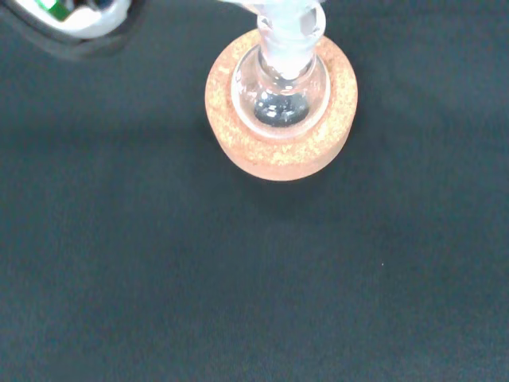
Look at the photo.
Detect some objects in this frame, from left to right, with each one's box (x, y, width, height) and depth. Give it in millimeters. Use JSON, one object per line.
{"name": "round cork ring", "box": [205, 30, 153, 151], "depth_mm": 243}
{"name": "clear glass flask", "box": [231, 1, 100, 137], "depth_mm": 227}

